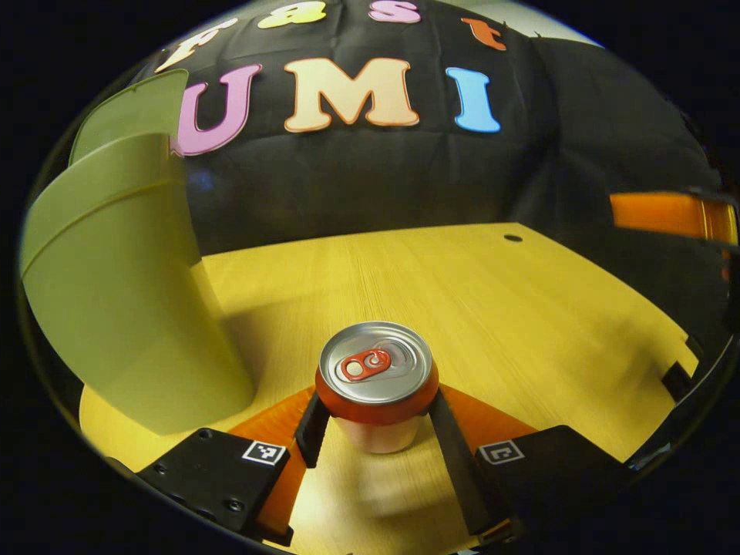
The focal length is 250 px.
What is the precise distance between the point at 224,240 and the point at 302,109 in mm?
447

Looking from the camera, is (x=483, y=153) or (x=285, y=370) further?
(x=483, y=153)

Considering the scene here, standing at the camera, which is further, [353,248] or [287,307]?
[353,248]

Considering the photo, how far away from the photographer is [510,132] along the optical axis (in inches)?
19.37

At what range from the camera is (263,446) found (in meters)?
0.065

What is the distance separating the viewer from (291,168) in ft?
1.770

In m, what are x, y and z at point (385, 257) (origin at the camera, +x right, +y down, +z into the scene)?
(0.033, -0.047, 0.517)

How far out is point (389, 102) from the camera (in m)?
0.483

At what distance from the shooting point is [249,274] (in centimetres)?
48.6

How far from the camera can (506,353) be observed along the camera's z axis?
9.96 inches

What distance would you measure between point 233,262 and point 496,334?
23.25 inches

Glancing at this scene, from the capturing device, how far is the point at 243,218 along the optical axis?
57.9 centimetres

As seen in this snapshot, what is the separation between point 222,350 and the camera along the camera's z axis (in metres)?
0.180

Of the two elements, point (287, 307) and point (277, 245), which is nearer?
point (287, 307)

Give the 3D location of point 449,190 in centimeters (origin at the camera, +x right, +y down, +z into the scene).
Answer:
(22.1, -28.2, 63.6)

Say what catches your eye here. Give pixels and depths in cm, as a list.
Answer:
- pop can [376, 385]: 10.1 cm

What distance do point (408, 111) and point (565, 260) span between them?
58.7cm

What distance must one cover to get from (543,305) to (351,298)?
0.315 m
